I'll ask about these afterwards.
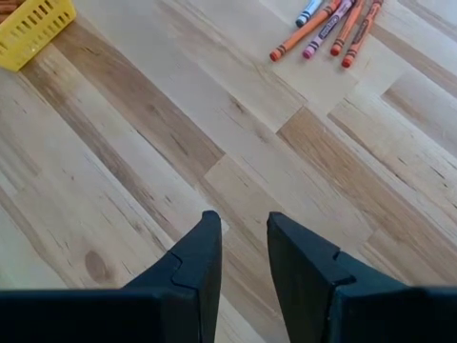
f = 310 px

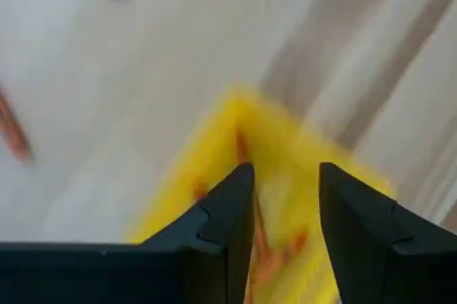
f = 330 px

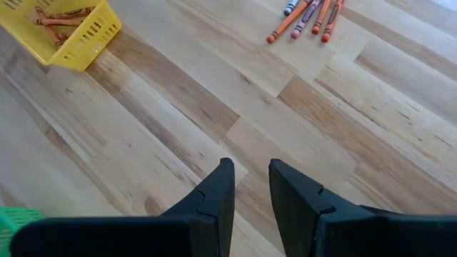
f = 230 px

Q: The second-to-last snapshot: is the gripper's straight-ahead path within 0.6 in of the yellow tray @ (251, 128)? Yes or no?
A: No.
